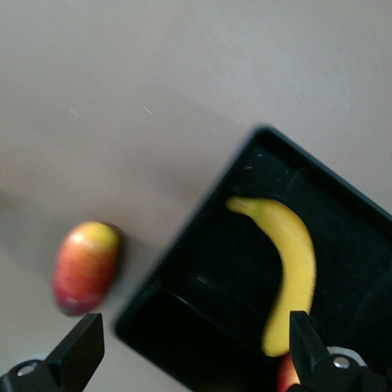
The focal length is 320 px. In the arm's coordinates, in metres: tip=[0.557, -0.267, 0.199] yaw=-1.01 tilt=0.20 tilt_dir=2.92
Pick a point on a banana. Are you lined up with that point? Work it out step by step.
Banana: pixel (292, 261)
Spot straight below the gripper: (233, 213)
Error right in the image ≈ 0.064 m
Error up in the image ≈ -0.040 m
Image right, in the arm's axes = (cos(yaw), sin(yaw)) = (cos(-1.01), sin(-1.01)) = (0.532, -0.847)
Image up, in the arm's axes = (-sin(yaw), cos(yaw)) = (0.847, 0.532)
Move = error right × image right + error up × image up = 0.064 × (0.532, -0.847) + (-0.040) × (0.847, 0.532) = (0.000, -0.075) m
Goal = tip + move = (0.557, -0.267) + (0.000, -0.075) = (0.557, -0.342) m
Length of the move = √(0.000² + (-0.075)²) = 0.075 m
Lined up (within 0.02 m)? 0.075 ≥ 0.02, so no
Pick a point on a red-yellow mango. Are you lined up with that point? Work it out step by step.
Red-yellow mango: pixel (84, 266)
Spot straight below the gripper: (233, 213)
Error right in the image ≈ -0.160 m
Error up in the image ≈ -0.050 m
Image right, in the arm's axes = (cos(yaw), sin(yaw)) = (cos(-1.01), sin(-1.01)) = (0.532, -0.847)
Image up, in the arm's axes = (-sin(yaw), cos(yaw)) = (0.847, 0.532)
Move = error right × image right + error up × image up = -0.160 × (0.532, -0.847) + (-0.050) × (0.847, 0.532) = (-0.127, 0.109) m
Goal = tip + move = (0.557, -0.267) + (-0.127, 0.109) = (0.430, -0.158) m
Length of the move = √((-0.127)² + 0.109²) = 0.167 m
Lined up (within 0.02 m)? 0.167 ≥ 0.02, so no
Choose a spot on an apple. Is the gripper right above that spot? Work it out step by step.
Apple: pixel (286, 377)
Spot straight below the gripper: (233, 213)
Error right in the image ≈ 0.061 m
Error up in the image ≈ -0.173 m
Image right, in the arm's axes = (cos(yaw), sin(yaw)) = (cos(-1.01), sin(-1.01)) = (0.532, -0.847)
Image up, in the arm's axes = (-sin(yaw), cos(yaw)) = (0.847, 0.532)
Move = error right × image right + error up × image up = 0.061 × (0.532, -0.847) + (-0.173) × (0.847, 0.532) = (-0.114, -0.144) m
Goal = tip + move = (0.557, -0.267) + (-0.114, -0.144) = (0.443, -0.411) m
Length of the move = √((-0.114)² + (-0.144)²) = 0.184 m
Lined up (within 0.02 m)? 0.184 ≥ 0.02, so no
